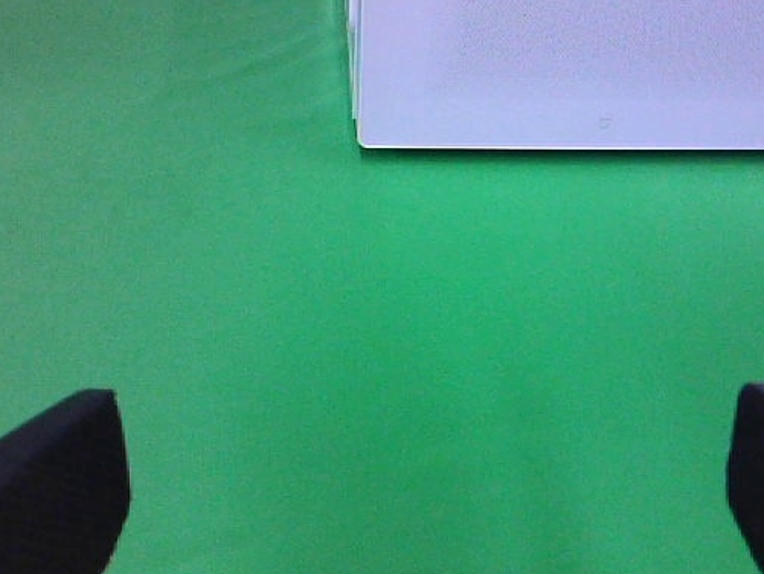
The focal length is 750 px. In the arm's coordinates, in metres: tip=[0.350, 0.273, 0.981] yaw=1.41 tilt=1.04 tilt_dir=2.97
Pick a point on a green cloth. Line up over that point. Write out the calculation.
Green cloth: pixel (406, 295)
Going straight down, the gripper lands: below the picture
Error right in the picture: about -0.003 m
Error up in the picture: about 0.203 m
Picture right, in the arm's axes = (cos(yaw), sin(yaw)) = (cos(1.41), sin(1.41)) = (0.160, 0.987)
Picture up, in the arm's axes = (-sin(yaw), cos(yaw)) = (-0.987, 0.160)
Move = error right * picture right + error up * picture up = -0.003 * (0.160, 0.987) + 0.203 * (-0.987, 0.160) = (-0.201, 0.030) m
Target = tip + move = (0.350, 0.273) + (-0.201, 0.030) = (0.149, 0.303) m
Length of the move = sqrt((-0.201)^2 + 0.030^2) = 0.203 m
Lined up before moving (within 0.02 m)? 0.203 >= 0.02, so no
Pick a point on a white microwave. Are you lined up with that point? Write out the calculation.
White microwave: pixel (635, 20)
Going straight down, the gripper lands: below the picture
Error right in the picture: about 0.125 m
Error up in the picture: about 0.328 m
Picture right, in the arm's axes = (cos(yaw), sin(yaw)) = (cos(1.41), sin(1.41)) = (0.160, 0.987)
Picture up, in the arm's axes = (-sin(yaw), cos(yaw)) = (-0.987, 0.160)
Move = error right * picture right + error up * picture up = 0.125 * (0.160, 0.987) + 0.328 * (-0.987, 0.160) = (-0.304, 0.176) m
Target = tip + move = (0.350, 0.273) + (-0.304, 0.176) = (0.046, 0.449) m
Length of the move = sqrt((-0.304)^2 + 0.176^2) = 0.351 m
Lined up (within 0.02 m)? 0.351 >= 0.02, so no
